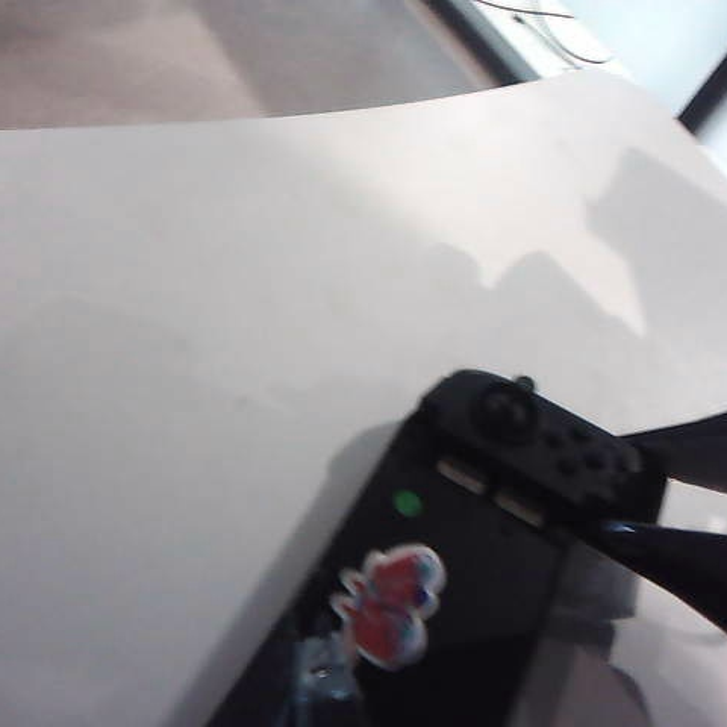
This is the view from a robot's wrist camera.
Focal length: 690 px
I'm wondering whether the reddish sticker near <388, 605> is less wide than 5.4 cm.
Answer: yes
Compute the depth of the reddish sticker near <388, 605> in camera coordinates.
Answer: approximately 23.9 cm
